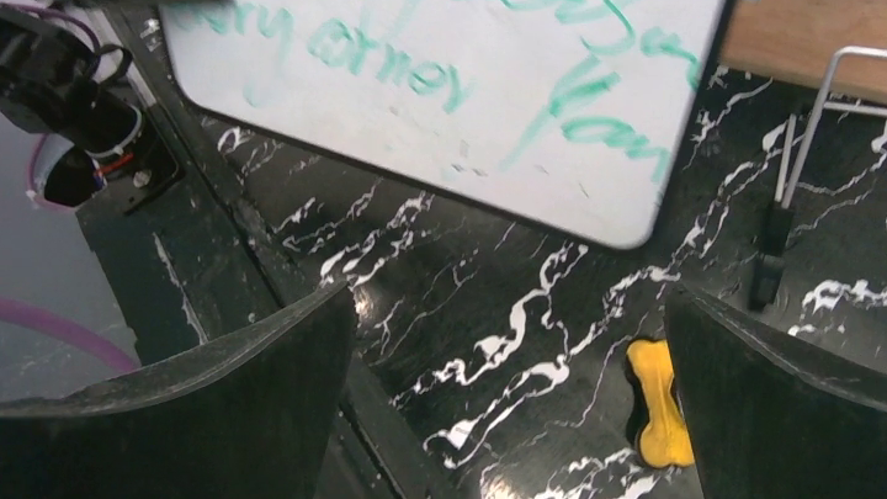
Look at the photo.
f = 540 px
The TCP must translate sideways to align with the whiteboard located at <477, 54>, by 7mm to the left.
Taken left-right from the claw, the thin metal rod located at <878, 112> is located 277mm to the right.
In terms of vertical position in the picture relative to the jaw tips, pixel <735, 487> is further down.
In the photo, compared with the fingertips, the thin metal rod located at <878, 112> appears higher.
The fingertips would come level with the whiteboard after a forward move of 121mm.
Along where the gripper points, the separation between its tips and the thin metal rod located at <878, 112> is 225mm.
